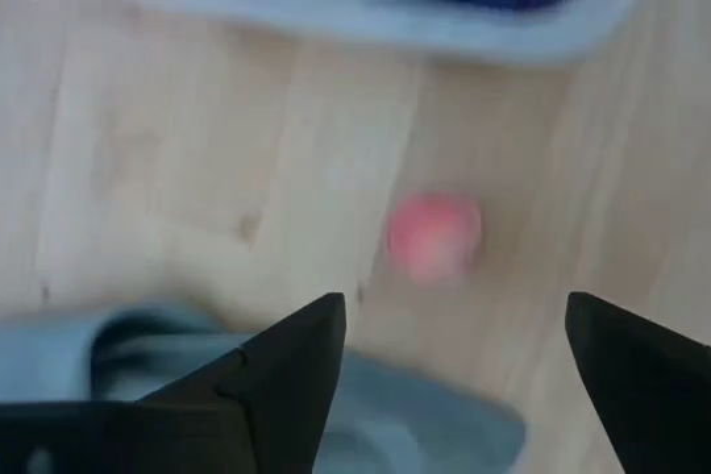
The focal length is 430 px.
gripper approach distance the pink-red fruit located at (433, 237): 3.5 centimeters
